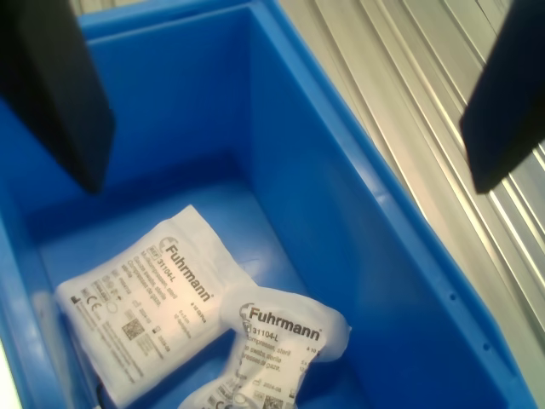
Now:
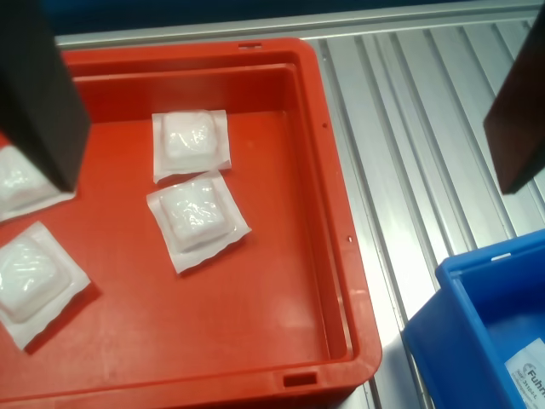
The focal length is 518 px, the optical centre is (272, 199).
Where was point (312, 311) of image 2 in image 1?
out of view
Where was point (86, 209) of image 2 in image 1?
out of view
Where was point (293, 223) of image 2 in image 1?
out of view
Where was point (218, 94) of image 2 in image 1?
out of view
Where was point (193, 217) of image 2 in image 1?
out of view
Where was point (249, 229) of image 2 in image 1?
out of view
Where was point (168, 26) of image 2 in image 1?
out of view
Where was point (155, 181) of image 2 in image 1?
out of view
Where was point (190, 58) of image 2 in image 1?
out of view
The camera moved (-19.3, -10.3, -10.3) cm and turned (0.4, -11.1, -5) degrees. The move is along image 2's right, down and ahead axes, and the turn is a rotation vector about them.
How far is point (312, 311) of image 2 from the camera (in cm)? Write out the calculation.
Same point in image 1: out of view, so can't triangulate
Depth by eye ~ 42.8 cm
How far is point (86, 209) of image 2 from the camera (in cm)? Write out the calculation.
Same point in image 1: out of view, so can't triangulate
Depth by eye ~ 46.1 cm
